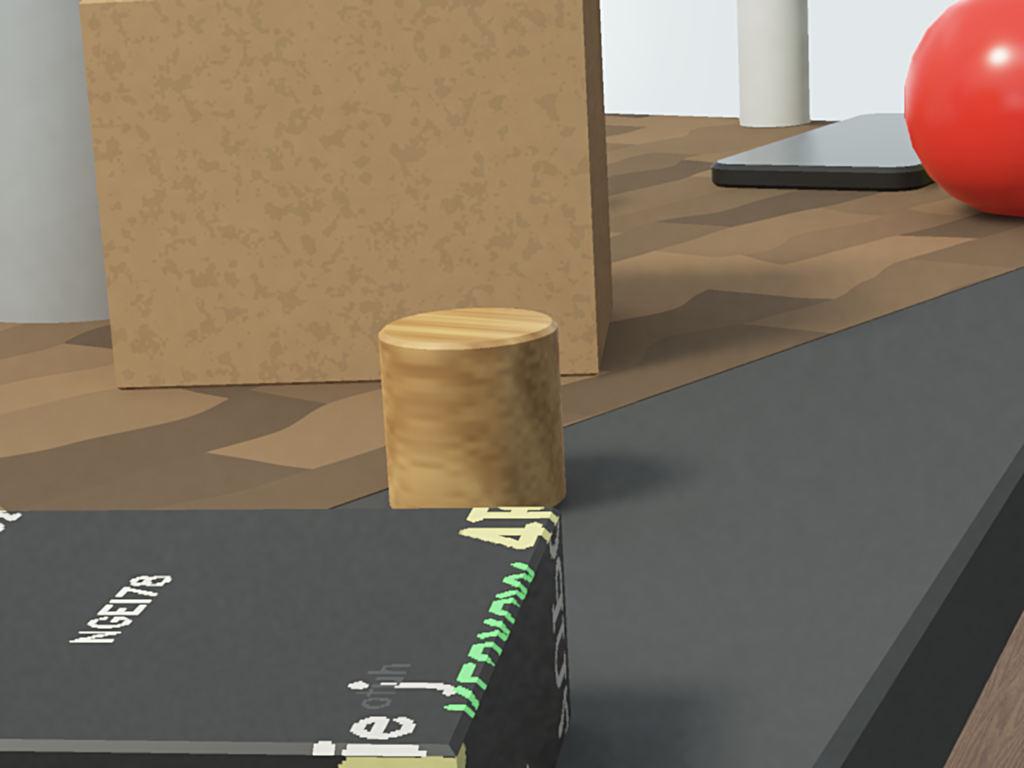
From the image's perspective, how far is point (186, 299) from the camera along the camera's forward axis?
44.1cm

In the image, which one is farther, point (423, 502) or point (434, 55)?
point (434, 55)

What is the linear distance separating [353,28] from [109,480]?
111 mm

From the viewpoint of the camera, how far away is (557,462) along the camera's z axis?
0.343 metres

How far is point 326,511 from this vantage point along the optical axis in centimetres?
25.1

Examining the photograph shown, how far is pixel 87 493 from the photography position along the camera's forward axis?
0.368m

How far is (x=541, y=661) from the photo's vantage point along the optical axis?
230mm

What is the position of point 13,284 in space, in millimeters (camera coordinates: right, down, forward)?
(-128, -26, 528)

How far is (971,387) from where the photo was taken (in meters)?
0.412

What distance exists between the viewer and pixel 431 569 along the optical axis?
0.745 ft

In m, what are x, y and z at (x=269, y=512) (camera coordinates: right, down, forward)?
(-0.030, 0.016, 0.252)

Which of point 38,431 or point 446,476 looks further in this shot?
point 38,431

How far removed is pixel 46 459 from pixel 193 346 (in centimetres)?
5.8

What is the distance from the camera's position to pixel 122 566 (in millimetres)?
234

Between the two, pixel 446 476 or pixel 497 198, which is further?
pixel 497 198

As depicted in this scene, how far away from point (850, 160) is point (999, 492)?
36.3 centimetres

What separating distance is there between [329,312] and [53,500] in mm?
92
